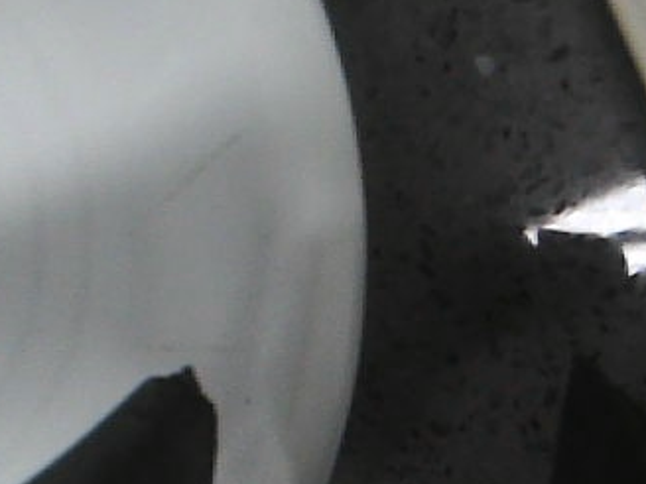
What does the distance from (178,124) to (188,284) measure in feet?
0.077

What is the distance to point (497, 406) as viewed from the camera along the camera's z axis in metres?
0.142

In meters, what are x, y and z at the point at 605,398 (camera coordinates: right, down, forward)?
(0.033, 0.018, 0.110)

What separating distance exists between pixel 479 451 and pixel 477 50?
5.9 cm

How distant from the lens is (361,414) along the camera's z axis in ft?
0.474

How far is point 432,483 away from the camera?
0.145 m

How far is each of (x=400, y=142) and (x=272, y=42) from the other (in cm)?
2.3

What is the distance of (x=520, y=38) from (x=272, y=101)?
1.43 inches

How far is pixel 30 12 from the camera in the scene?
14.2 cm

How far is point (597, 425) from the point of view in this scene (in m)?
0.109

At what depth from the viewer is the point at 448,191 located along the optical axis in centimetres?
13.9

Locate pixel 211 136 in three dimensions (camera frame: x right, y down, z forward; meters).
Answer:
(-0.016, -0.015, 0.141)

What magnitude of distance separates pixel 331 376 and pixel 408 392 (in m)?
0.012

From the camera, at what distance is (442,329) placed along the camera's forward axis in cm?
14.1

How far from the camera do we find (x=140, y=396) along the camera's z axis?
11.2cm

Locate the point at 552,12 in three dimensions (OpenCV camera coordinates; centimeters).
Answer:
(3.2, -3.2, 13.4)

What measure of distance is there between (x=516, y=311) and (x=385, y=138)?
3.2 cm

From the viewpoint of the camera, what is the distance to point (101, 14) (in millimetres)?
140
